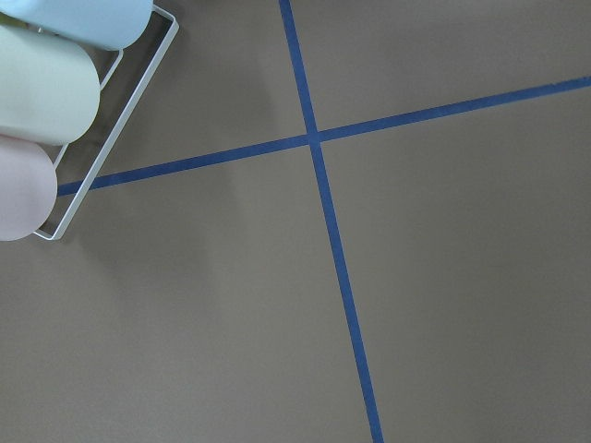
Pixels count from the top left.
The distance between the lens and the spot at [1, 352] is 39 cm.
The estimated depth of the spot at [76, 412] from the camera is 39 cm.
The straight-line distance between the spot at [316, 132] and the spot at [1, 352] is 35 cm.
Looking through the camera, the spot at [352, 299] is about 40 cm away.
